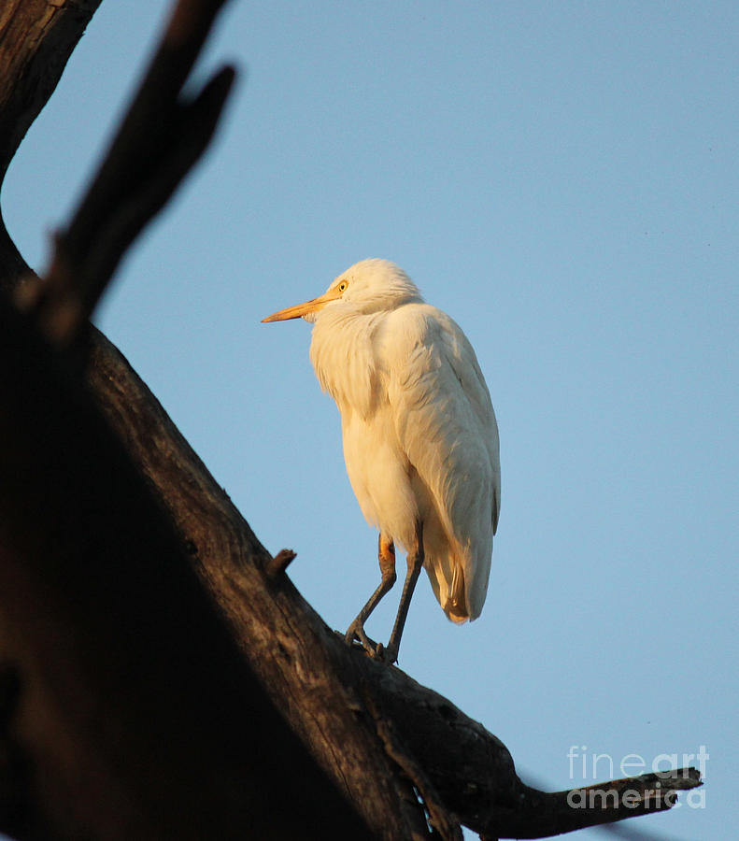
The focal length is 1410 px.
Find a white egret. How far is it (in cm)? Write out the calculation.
Position in the image: (409, 436)
Edges: (364, 260), (457, 621)
Apparent size = √((457 - 364)² + (621 - 260)²) = 373 px
True size ≈ 36.0 cm
Depth = focal length · true size / apparent size = 1410 · 36.0 / 373 = 136.1 cm
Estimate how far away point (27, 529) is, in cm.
59.0
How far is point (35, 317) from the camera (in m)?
0.579
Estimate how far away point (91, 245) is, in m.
0.566
